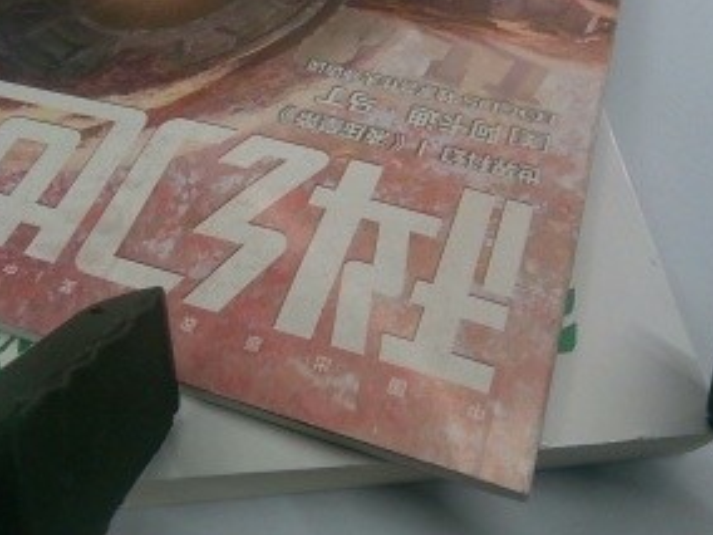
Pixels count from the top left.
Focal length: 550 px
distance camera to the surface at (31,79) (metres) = 0.132
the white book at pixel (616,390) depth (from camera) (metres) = 0.094
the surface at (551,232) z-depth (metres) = 0.092
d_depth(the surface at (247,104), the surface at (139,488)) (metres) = 0.029
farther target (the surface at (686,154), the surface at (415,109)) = surface at (686,154)
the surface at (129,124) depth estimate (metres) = 0.118
